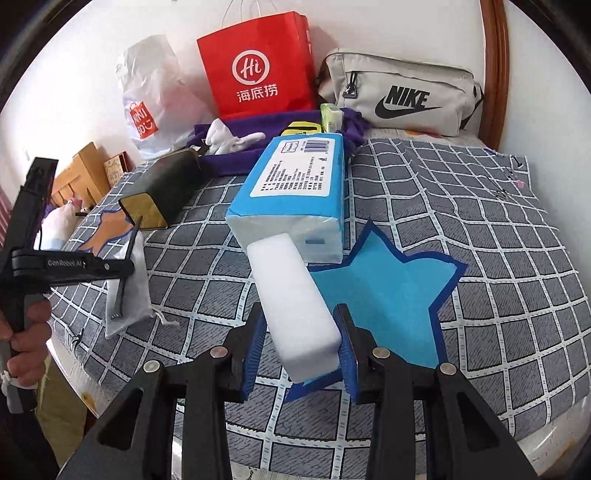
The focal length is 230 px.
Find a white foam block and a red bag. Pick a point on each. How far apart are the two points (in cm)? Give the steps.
White foam block: pixel (291, 295), depth ≈ 11.0 cm
Red bag: pixel (258, 62), depth ≈ 34.7 cm
Difference in the image plane ≈ 42.4 cm
Depth difference = 34.7 − 11.0 = 23.7 cm
Total distance = √(difference in the image plane² + depth difference²) = √(42.4² + 23.7²) = 48.6 cm
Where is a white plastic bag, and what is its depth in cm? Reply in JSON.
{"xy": [151, 92], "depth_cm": 32.9}
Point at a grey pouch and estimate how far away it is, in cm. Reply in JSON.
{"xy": [402, 92], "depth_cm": 33.2}
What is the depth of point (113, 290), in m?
0.205
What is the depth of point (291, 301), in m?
0.108
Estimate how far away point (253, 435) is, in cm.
10.6
